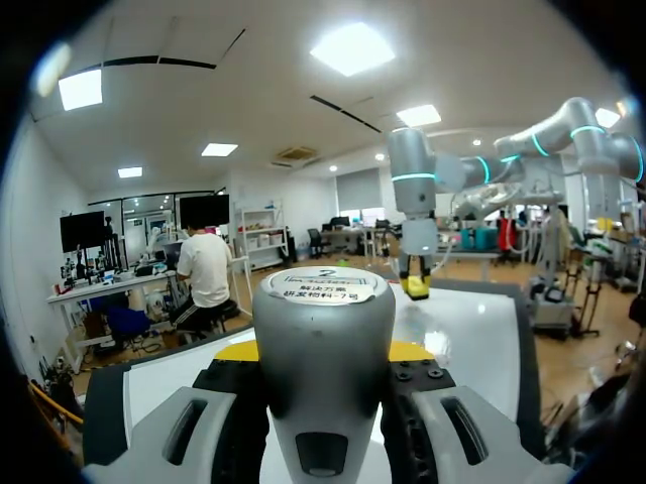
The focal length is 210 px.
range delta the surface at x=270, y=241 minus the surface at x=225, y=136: 7 ft.
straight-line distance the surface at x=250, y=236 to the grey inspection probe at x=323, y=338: 17 ft.
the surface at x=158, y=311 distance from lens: 7 ft.
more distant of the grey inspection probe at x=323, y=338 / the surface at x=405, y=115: The surface at x=405, y=115.
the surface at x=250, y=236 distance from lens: 16 ft.
